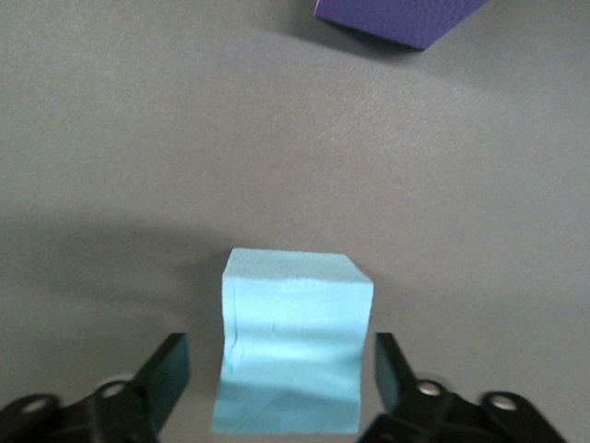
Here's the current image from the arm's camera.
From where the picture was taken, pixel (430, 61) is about 7 inches away.
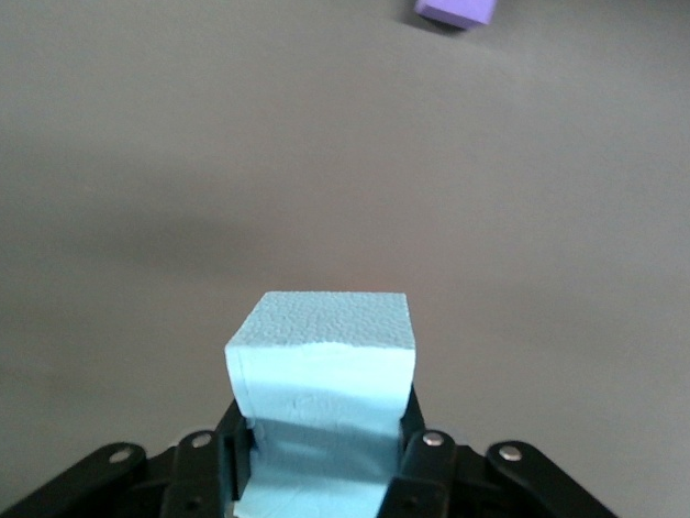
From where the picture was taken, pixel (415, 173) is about 20 inches away.
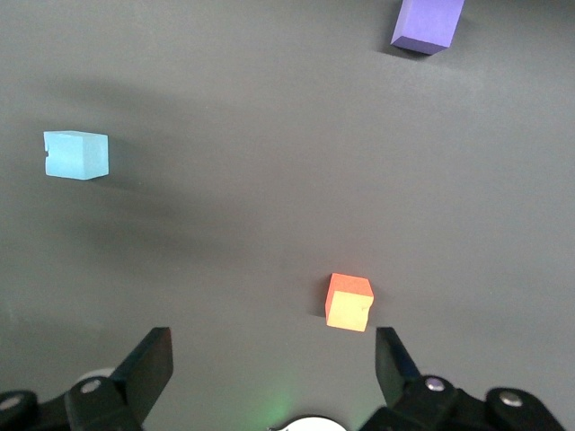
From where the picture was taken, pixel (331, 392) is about 25 inches away.
